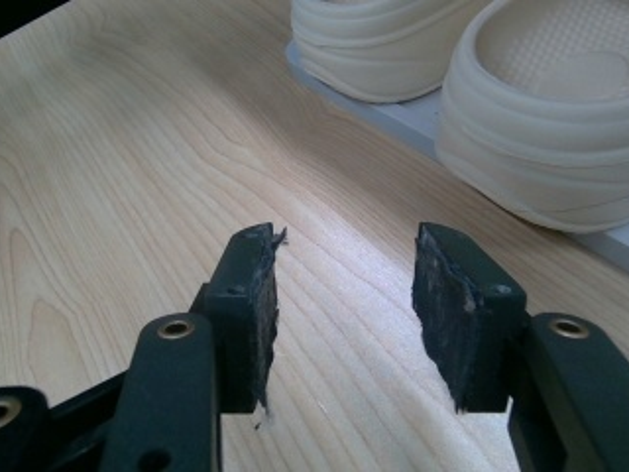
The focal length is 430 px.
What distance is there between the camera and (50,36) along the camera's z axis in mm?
372

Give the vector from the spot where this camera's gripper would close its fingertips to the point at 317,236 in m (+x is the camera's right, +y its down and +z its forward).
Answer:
(-0.007, -0.006, 0.080)

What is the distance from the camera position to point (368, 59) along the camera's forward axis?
19.3 cm

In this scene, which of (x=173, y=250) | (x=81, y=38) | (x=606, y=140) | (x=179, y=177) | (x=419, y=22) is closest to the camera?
(x=606, y=140)

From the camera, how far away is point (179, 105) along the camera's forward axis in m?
0.272

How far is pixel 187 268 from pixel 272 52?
16.4 centimetres

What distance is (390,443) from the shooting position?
0.140 m

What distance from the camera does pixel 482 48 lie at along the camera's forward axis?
0.151m

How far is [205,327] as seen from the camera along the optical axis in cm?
7.1

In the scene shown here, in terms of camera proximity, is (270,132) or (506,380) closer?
(506,380)

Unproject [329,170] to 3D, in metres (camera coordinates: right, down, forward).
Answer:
(0.007, -0.033, 0.213)

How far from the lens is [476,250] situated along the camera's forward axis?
0.088m

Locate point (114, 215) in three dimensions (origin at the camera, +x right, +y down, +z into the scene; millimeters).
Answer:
(-107, -11, 228)

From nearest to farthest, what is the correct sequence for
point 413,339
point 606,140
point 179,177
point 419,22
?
1. point 606,140
2. point 413,339
3. point 419,22
4. point 179,177

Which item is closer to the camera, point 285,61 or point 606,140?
point 606,140

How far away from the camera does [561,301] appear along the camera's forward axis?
154 mm

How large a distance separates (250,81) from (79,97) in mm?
133

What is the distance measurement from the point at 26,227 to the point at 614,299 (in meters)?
0.284

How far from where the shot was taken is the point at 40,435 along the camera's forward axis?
0.055 meters

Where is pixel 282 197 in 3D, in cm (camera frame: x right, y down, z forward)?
(-1.6, -1.9, 21.0)

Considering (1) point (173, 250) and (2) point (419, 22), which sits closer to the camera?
(2) point (419, 22)

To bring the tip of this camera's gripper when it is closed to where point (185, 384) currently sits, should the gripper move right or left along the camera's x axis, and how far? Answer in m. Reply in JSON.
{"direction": "left", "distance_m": 0.026}

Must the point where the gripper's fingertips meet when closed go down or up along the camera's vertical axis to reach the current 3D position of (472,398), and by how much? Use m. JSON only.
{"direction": "down", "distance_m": 0.024}

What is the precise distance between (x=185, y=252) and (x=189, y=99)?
0.120 m

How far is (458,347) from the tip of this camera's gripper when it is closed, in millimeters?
40

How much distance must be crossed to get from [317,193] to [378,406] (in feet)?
0.331

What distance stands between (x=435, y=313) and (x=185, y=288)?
13.0 centimetres
